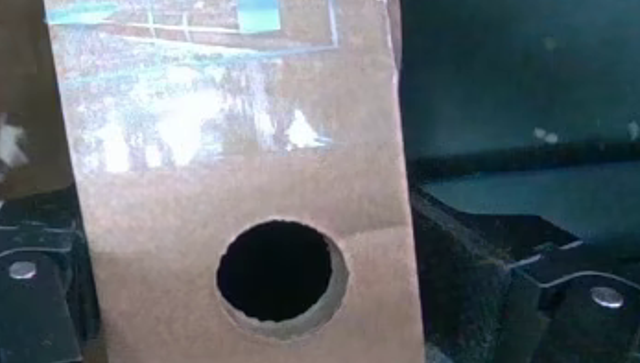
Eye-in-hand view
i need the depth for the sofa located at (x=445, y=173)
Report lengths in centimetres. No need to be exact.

not in frame

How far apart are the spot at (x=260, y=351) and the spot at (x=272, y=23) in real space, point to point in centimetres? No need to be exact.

5

